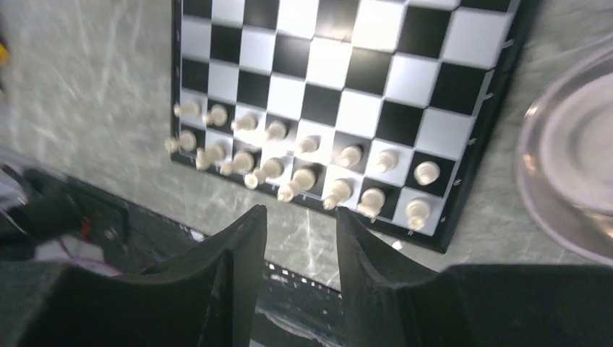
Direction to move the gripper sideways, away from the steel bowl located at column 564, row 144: left.
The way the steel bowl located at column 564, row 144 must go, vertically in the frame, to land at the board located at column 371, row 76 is up.
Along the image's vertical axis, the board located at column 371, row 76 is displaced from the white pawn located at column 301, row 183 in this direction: up.
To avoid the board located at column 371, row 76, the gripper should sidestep left.
